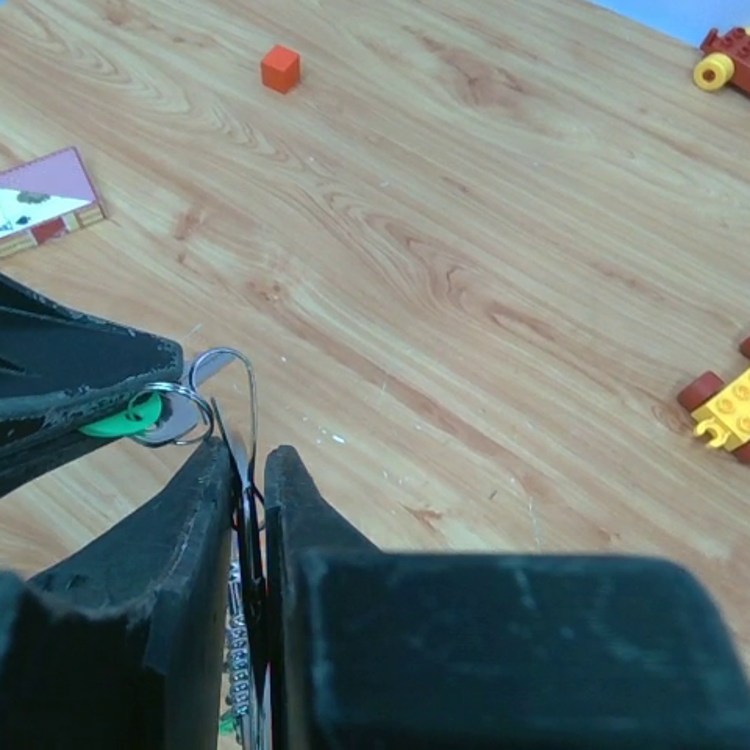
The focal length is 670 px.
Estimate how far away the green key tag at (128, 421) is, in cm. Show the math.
True size ≈ 1.6 cm
Endpoints: (97, 436), (162, 405)
Size in pixels = √((162 − 97)² + (436 − 405)²) = 72 px
Depth = focal length × true size / size in pixels = 670 × 1.6 / 72 = 14.9 cm
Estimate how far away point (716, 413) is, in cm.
42.2
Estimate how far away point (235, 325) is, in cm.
48.9
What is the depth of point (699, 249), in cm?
50.5
